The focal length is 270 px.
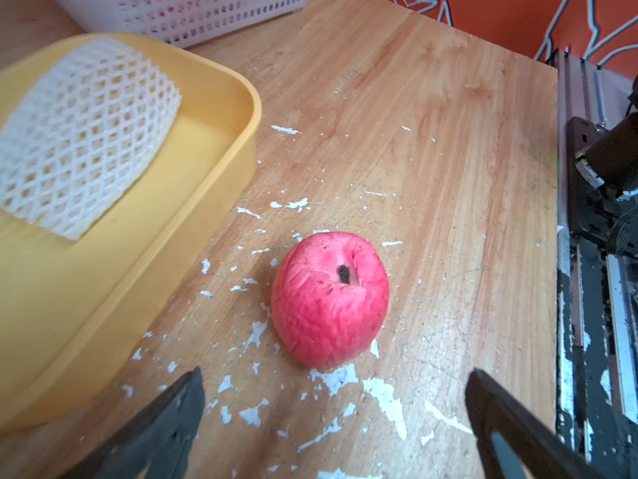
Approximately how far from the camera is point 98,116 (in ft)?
0.641

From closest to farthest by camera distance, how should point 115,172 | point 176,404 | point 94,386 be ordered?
point 176,404 → point 94,386 → point 115,172

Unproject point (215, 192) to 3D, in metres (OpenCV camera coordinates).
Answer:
(-0.065, -0.028, 0.176)

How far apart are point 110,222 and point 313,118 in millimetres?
206

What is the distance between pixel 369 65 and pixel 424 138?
139 mm

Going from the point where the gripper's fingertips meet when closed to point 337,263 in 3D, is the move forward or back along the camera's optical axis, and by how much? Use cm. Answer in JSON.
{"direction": "forward", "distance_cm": 5.1}

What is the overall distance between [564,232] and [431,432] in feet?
0.773

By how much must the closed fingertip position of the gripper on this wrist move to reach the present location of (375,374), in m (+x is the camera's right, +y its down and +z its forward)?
(0.033, 0.038, 0.086)

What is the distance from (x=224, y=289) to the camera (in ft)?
0.654

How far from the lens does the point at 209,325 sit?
187 millimetres

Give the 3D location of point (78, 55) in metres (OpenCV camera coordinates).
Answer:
(-0.168, -0.121, 0.195)

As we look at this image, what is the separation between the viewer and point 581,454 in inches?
6.76

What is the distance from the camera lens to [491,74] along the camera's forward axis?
380mm

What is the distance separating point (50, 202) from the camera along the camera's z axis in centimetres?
17.7

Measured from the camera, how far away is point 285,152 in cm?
26.6

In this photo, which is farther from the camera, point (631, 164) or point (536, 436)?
point (631, 164)

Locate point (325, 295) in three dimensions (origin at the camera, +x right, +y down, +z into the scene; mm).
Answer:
(4, 26, 133)

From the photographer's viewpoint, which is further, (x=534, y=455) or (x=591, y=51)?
(x=591, y=51)

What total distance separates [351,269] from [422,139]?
0.714ft

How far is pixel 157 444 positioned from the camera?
7.8 centimetres

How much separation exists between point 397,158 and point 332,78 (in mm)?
139

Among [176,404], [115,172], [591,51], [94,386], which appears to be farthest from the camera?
[591,51]

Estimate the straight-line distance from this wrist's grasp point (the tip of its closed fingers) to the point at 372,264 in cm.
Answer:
6.6

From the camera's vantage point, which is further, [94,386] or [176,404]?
[94,386]

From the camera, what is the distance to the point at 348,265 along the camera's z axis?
0.147 m

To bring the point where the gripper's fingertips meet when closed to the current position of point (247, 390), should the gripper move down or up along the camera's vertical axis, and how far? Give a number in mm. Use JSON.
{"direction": "down", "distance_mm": 40}

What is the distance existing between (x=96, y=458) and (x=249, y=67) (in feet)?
1.164
